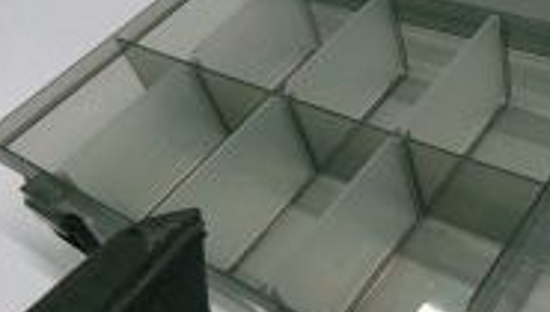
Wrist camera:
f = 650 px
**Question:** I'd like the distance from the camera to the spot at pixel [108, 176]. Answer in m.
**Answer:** 0.247 meters.

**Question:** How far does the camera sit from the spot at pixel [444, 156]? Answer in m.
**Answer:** 0.183 meters.

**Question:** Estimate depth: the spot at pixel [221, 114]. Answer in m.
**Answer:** 0.266 meters.

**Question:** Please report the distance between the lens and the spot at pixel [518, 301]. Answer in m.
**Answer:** 0.174 meters.

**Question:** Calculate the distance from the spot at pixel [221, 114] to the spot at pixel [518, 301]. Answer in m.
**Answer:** 0.141 meters.

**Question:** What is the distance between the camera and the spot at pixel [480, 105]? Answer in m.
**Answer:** 0.229 meters.

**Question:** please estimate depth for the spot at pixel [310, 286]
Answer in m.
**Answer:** 0.185 meters.

